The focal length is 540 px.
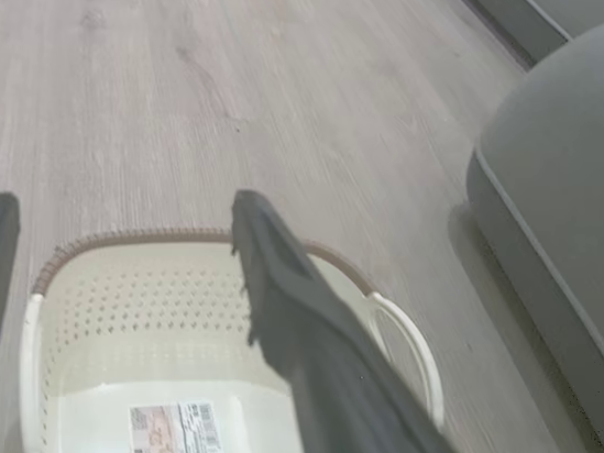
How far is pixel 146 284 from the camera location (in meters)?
0.490

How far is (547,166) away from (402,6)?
0.757m

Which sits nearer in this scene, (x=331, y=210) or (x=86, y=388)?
(x=86, y=388)

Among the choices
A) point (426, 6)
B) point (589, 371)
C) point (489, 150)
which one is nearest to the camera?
point (589, 371)

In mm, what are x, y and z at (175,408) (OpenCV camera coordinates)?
(-120, 173, 527)

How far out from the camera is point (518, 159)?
721 mm

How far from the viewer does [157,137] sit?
2.436ft

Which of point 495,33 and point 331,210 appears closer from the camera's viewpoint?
point 331,210

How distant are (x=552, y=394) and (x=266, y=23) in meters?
0.742

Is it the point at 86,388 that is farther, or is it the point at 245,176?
the point at 245,176

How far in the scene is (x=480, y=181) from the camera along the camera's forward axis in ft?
2.556

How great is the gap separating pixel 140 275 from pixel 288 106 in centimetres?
50.8

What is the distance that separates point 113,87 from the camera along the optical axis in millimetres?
769

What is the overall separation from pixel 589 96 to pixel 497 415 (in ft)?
1.168

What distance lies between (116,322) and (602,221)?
19.50 inches

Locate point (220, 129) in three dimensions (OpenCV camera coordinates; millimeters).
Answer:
(-119, -146, 806)

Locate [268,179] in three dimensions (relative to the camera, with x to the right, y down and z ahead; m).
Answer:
(-0.047, -0.066, 0.776)

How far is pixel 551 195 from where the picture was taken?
0.683m

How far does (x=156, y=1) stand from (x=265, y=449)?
791 mm

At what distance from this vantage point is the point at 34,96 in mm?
693

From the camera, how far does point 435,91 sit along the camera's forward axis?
1.094 metres

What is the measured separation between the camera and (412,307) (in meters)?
0.735

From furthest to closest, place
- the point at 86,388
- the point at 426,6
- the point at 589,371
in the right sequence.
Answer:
1. the point at 426,6
2. the point at 589,371
3. the point at 86,388
